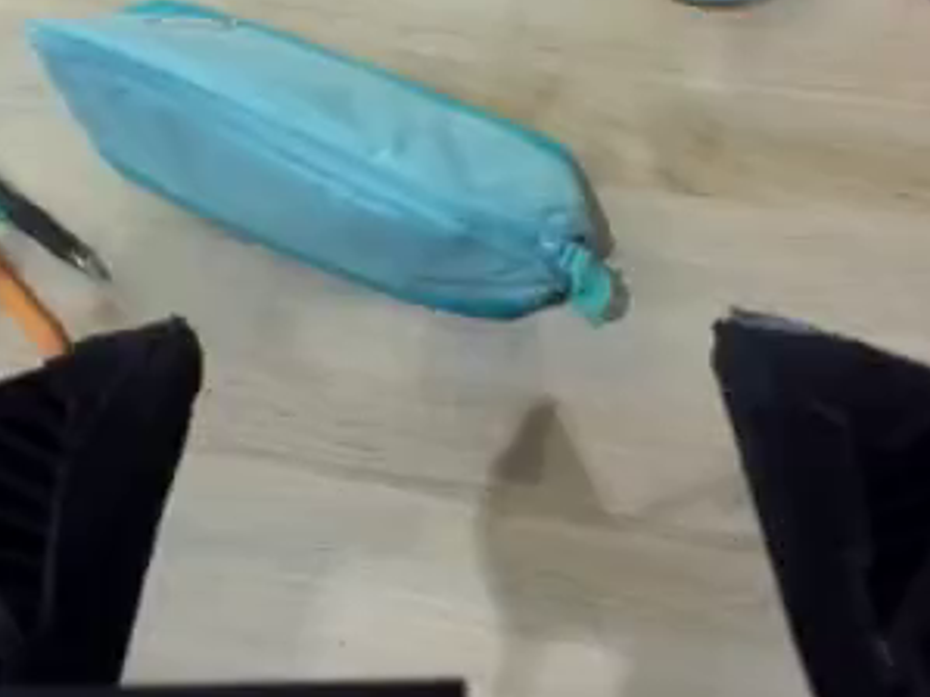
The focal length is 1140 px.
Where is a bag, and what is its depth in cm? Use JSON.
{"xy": [390, 185], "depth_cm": 38.9}
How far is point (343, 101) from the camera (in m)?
0.409
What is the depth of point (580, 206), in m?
0.422
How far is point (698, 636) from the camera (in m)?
0.429
